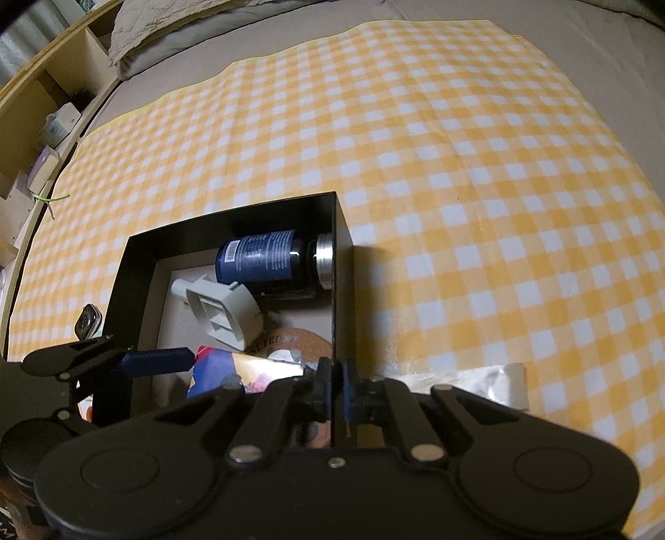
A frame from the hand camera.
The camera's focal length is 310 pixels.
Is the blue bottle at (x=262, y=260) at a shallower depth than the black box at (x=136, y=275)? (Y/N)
Y.
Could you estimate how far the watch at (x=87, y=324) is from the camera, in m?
0.275 m.
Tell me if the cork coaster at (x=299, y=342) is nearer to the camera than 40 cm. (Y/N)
Y.
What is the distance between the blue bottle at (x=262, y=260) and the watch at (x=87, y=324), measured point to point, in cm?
26.3 cm.
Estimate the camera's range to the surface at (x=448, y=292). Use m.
0.219 m.
